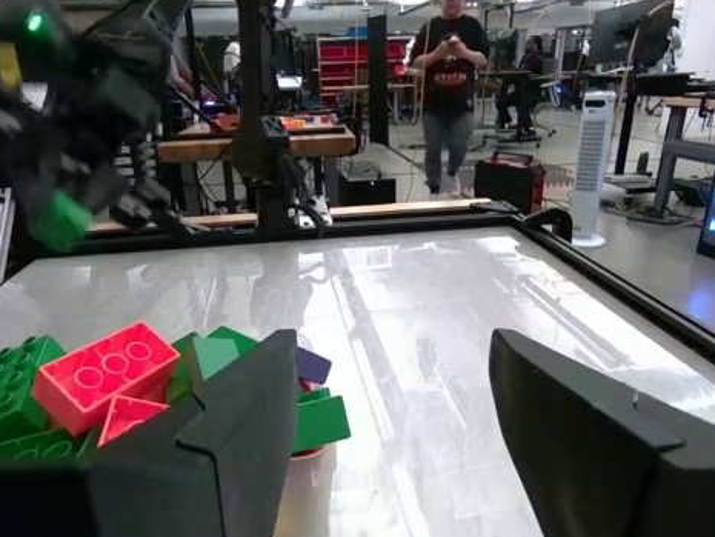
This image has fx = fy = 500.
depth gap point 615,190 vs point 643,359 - 332.8 centimetres.
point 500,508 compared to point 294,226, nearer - Point 500,508.
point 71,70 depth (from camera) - 45.8 centimetres.
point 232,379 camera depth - 8.0 centimetres.
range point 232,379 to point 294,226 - 69.2 centimetres.
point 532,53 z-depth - 432.8 centimetres.
